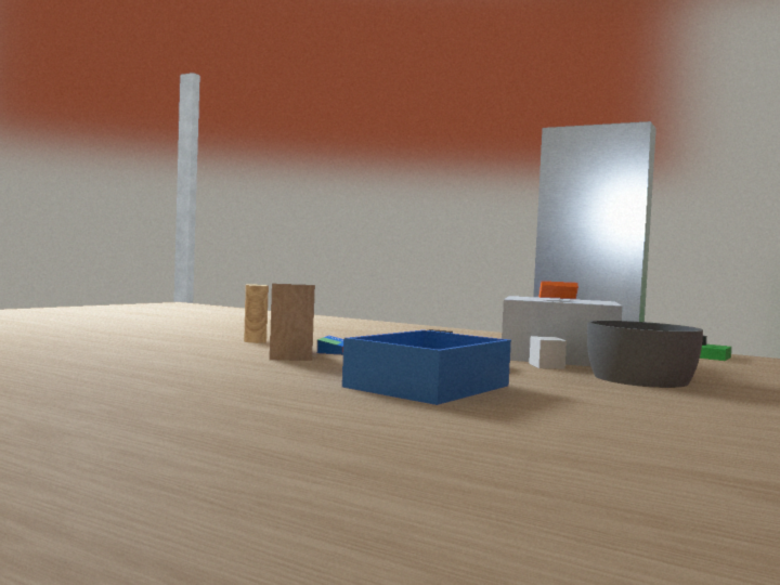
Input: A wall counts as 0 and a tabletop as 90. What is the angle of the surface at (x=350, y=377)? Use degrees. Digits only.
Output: 0
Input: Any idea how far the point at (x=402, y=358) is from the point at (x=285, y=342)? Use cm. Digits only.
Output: 23.7
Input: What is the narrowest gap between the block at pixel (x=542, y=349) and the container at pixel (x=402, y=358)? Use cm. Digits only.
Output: 14.0
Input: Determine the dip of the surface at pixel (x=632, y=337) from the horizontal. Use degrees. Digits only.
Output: 89
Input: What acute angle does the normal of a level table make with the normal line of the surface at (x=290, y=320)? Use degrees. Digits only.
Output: 90
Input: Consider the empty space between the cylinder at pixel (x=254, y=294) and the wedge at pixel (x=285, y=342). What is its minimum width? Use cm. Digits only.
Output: 5.6
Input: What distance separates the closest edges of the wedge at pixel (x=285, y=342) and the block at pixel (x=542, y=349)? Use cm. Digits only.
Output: 27.3
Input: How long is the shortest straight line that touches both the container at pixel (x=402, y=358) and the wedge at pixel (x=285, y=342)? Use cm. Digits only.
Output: 13.1
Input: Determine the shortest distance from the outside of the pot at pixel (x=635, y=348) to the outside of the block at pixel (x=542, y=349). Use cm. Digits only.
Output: 3.0
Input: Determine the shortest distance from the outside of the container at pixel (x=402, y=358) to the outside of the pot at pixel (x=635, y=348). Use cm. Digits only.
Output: 12.1
